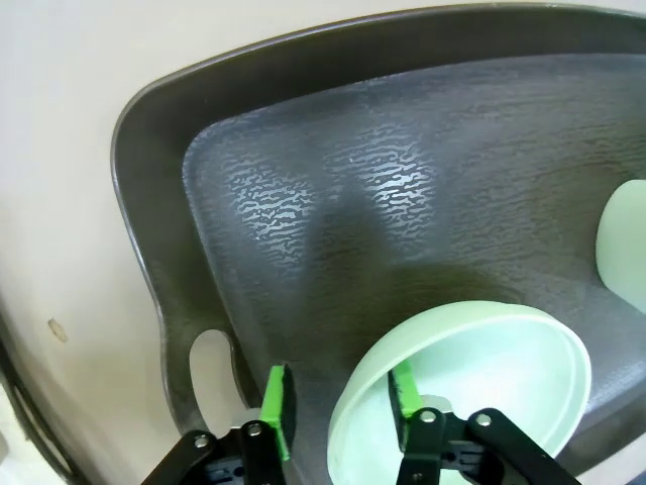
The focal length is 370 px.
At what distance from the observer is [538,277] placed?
0.540ft

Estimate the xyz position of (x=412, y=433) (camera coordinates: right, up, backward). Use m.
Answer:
(0.026, -0.051, -0.091)

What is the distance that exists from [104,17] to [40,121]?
52mm

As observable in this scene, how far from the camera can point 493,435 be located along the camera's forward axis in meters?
0.082

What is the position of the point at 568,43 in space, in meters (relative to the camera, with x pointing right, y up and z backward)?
(0.124, 0.102, -0.129)

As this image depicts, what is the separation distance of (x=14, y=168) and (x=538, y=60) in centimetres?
25.0

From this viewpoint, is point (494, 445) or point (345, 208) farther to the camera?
point (345, 208)

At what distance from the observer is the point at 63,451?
16.9 cm

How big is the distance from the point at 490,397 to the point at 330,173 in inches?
5.43

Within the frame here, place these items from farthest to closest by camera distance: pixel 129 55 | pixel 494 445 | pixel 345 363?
pixel 345 363, pixel 129 55, pixel 494 445

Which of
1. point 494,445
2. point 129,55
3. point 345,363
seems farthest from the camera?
point 345,363

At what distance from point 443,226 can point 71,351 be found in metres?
0.191

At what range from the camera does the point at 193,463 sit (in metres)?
0.085

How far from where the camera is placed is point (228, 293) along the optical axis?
15.1 centimetres

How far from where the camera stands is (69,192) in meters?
0.131

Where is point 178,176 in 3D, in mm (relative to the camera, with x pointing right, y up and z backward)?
(-55, 29, -135)

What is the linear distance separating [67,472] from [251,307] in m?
0.188

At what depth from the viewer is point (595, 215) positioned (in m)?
0.158

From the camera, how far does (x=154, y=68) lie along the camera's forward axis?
12.3 cm

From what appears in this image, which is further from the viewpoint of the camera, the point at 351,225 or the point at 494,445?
the point at 351,225

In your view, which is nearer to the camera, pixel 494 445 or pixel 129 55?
pixel 494 445

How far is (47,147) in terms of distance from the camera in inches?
4.89

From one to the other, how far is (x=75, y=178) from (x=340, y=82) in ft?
0.384
